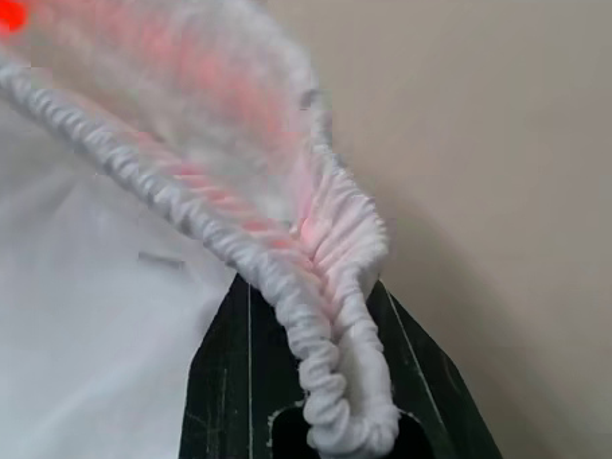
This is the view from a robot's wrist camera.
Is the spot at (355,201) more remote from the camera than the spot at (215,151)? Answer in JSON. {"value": false}
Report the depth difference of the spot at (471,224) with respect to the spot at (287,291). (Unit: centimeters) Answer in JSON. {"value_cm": 6.3}
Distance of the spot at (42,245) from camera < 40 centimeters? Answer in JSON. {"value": true}
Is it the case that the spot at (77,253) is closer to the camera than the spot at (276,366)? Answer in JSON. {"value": false}
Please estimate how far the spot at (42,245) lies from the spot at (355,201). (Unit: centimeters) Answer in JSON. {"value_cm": 14.0}
